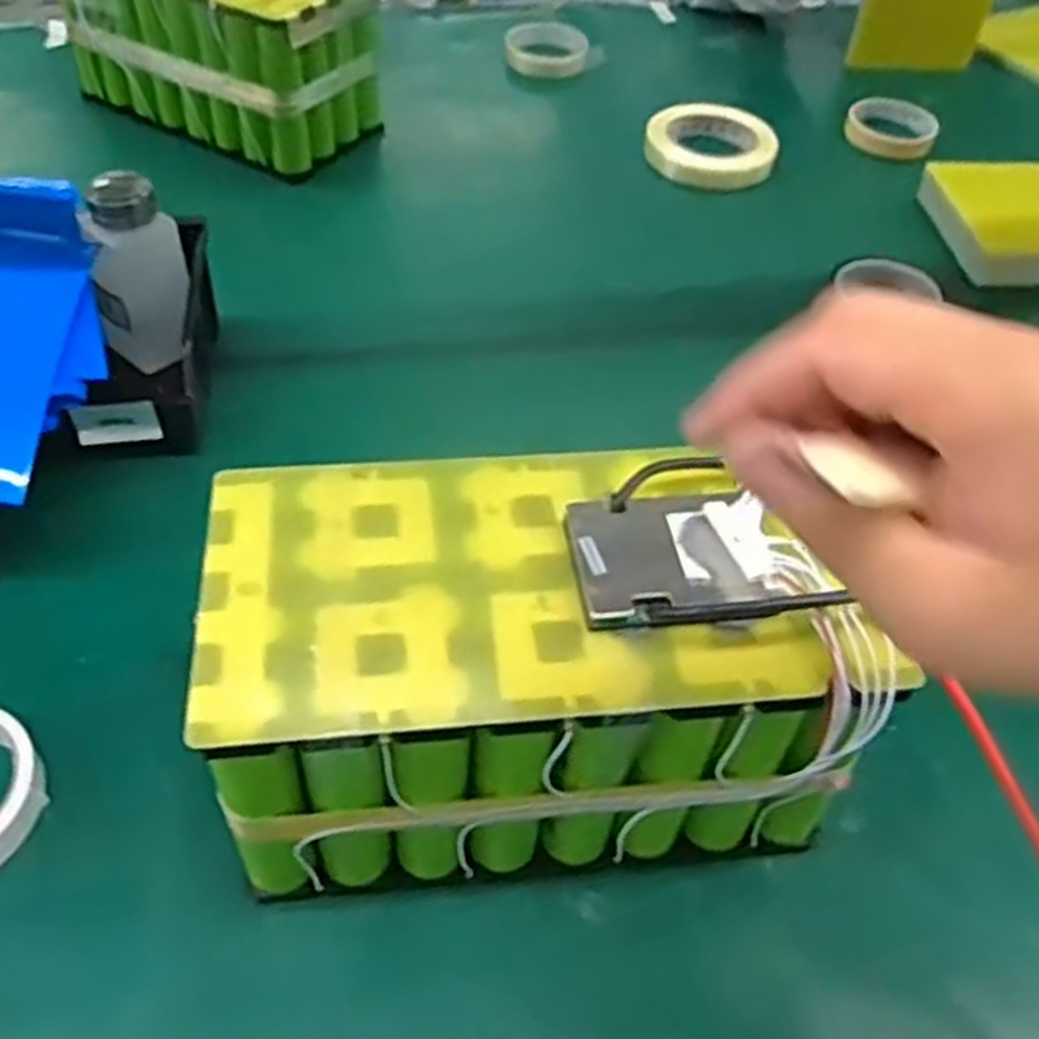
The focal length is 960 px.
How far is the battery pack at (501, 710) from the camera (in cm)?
44.5
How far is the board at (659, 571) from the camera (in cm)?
39.9
